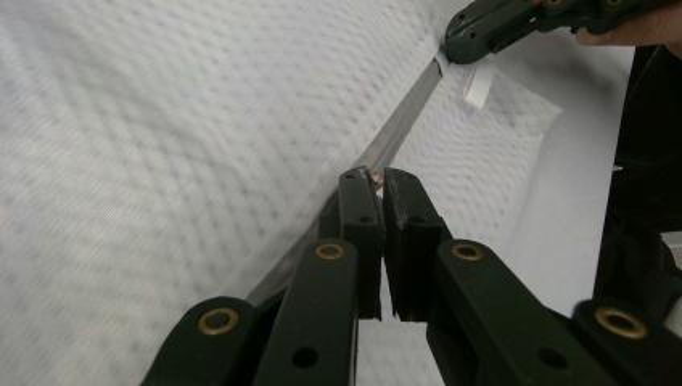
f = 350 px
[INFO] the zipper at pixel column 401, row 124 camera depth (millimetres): 156
